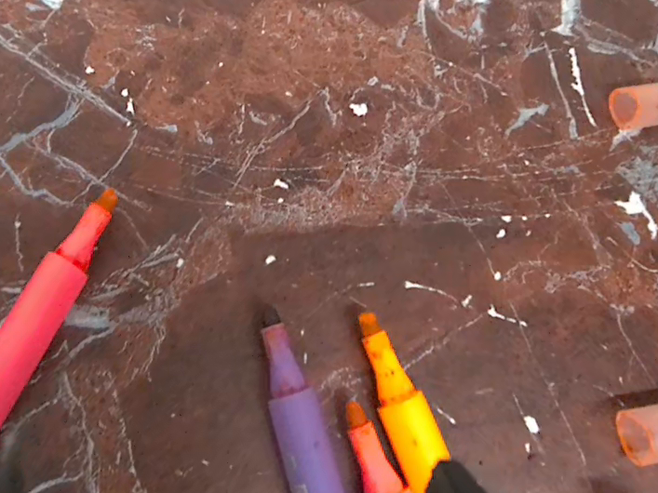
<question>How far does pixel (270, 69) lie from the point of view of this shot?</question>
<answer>0.231 m</answer>
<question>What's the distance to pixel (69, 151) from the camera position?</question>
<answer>0.206 m</answer>
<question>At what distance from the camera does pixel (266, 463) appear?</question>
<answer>0.203 m</answer>
